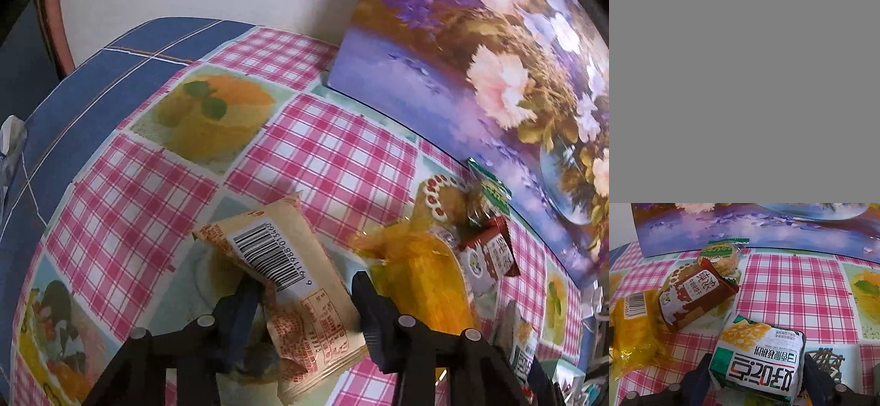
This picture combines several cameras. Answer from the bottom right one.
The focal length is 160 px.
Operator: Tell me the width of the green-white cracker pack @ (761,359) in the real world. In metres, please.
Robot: 0.063
